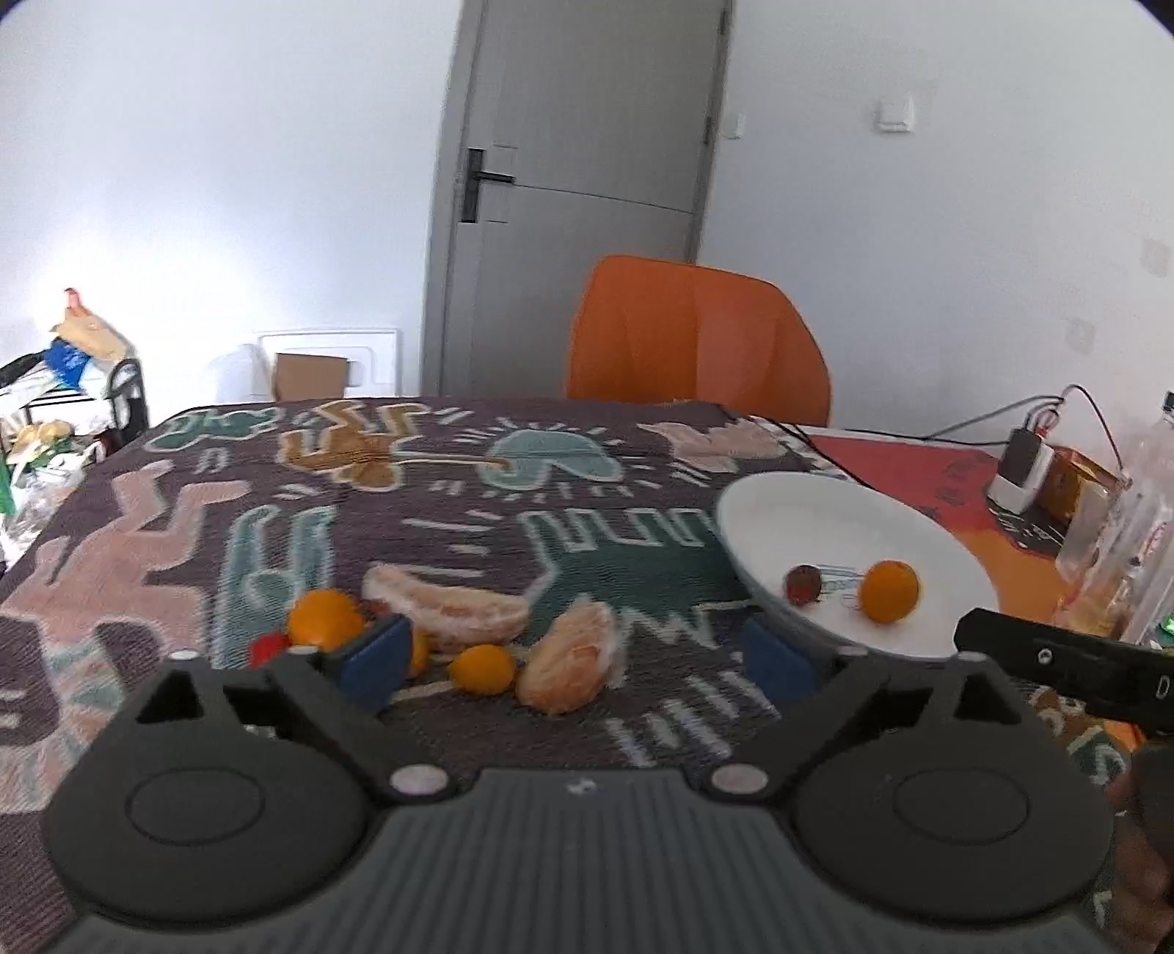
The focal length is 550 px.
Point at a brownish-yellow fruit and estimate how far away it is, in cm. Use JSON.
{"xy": [483, 671], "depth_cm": 21.9}
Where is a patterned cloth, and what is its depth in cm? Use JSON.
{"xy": [197, 534], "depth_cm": 28.1}
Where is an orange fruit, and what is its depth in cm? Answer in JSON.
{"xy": [890, 588], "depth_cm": 28.6}
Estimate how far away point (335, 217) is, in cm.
134.8
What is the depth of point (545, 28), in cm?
121.0
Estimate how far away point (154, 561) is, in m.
0.25
